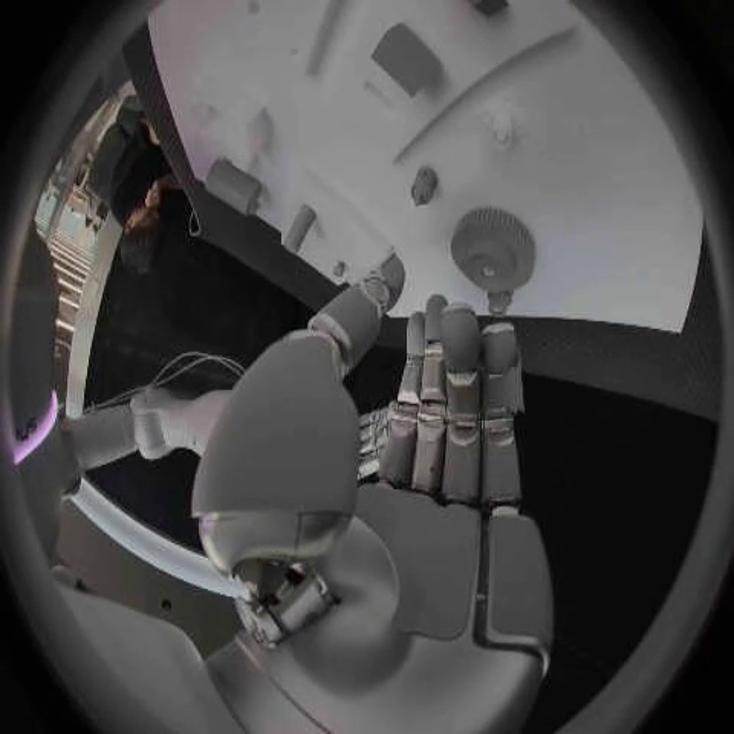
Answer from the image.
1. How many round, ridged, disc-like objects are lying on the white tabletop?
There is one round, ridged object on the tabletop.
2. From where this photo was taken, how far away is the point at 488,276? Answer in mm. Leave out the unit.
126
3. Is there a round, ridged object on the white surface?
Yes, a round grey object with a ridged edge is on the white surface.
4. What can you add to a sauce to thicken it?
Cornstarch mixed with water
5. distance camera the point at 416,240
Answer in mm. Leave out the unit.
164
6. Need depth of the spot at pixel 493,243 from the camera. Answer in mm. Leave out the unit.
108
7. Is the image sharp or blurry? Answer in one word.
Blurry
